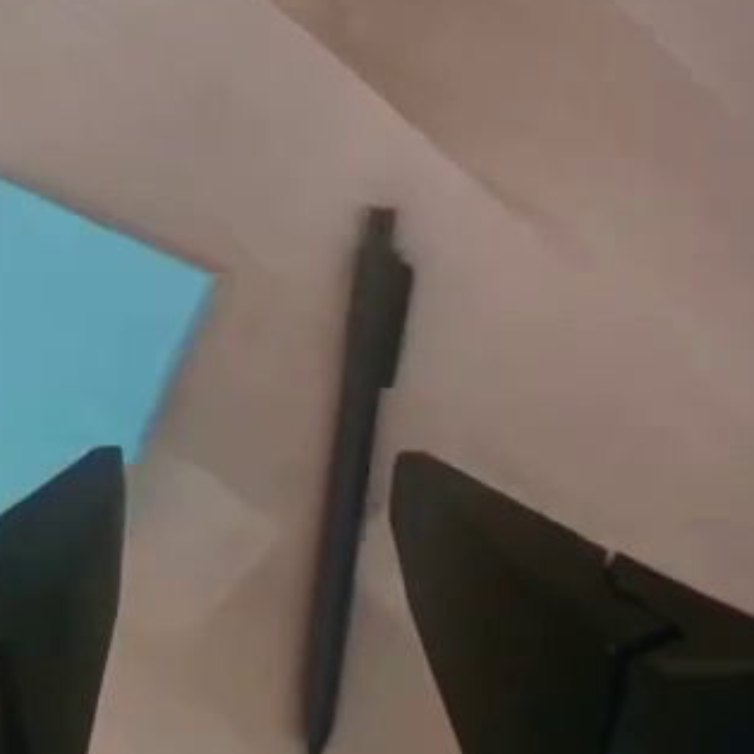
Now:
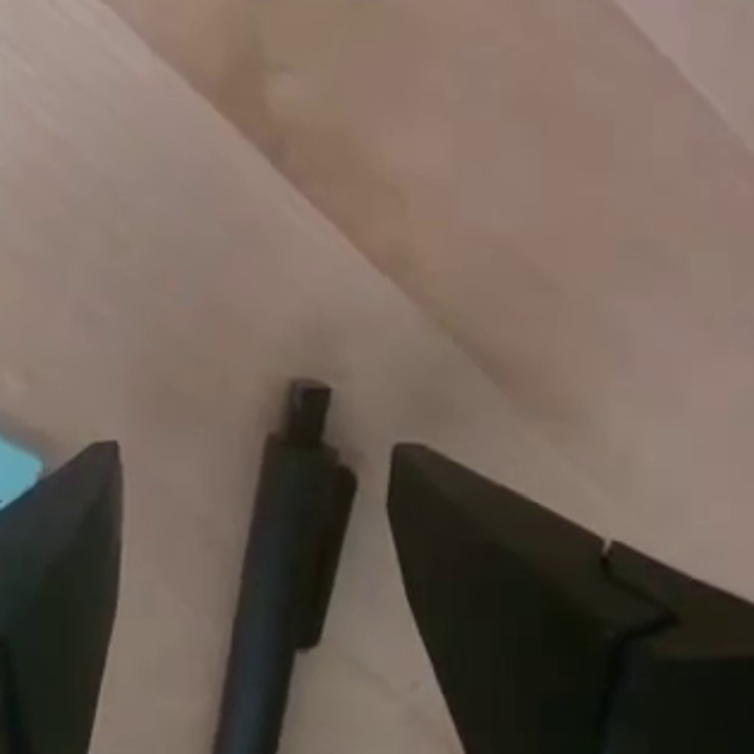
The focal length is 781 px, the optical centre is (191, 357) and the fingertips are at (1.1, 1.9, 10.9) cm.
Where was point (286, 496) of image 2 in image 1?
[370, 283]
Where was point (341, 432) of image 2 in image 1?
[403, 239]
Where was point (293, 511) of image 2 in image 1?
[375, 292]
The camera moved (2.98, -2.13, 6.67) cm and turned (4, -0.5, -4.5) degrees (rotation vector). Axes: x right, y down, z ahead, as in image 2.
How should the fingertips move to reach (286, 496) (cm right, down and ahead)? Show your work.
Same point in image 1: (370, 283)
Lens distortion: small
Corrected for the turn = (370, 283) rotated by (-4, 0.5, 4.5) degrees = (380, 352)
Shift in y = 352 − 496 = -144 px
Pixels from centre = 352 − 357 = -5 px
Depth = (focal length × move down − pixels from centre × move ahead) / shift = (781 × (-2.13) − (-5) × 6.67) / (-144) = (-1663.53 − (-33.35)) / (-144) = -1630.18 / (-144) = 11.3 cm
Right of the camera = (x − centre x) × depth / focal length = (286 − 191) × 11.3 / 781 = 1.4 cm
Down from the camera = (y − centre y) × depth / focal length = (496 − 357) × 11.3 / 781 = 2.0 cm
From the fingertips = (right, down, depth) − fingertips = (1.4, 2.0, 11.3) − (1.1, 1.9, 10.9) = (0.3, 0.1, 0.4) cm
If I closed now, would that point be between the fingertips? yes
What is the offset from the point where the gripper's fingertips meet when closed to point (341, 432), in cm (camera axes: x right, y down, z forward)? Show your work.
Same point in image 1: (403, 239)
Lens distortion: small
Corrected for the turn = (403, 239) rotated by (-4, 0.5, 4.5) degrees = (415, 311)
Shift in y = 311 − 432 = -121 px
Pixels from centre = 311 − 357 = -46 px
Depth = (focal length × move down − pixels from centre × move ahead) / shift = (781 × (-2.13) − (-46) × 6.67) / (-121) = (-1663.53 − (-306.82)) / (-121) = -1356.71 / (-121) = 11.2 cm
Right of the camera = (x − centre x) × depth / focal length = (341 − 191) × 11.2 / 781 = 2.2 cm
Down from the camera = (y − centre y) × depth / focal length = (432 − 357) × 11.2 / 781 = 1.1 cm
From the fingertips = (right, down, depth) − fingertips = (2.2, 1.1, 11.2) − (1.1, 1.9, 10.9) = (1.1, -0.8, 0.3) cm
If I closed now, would that point be between the fingertips? maybe
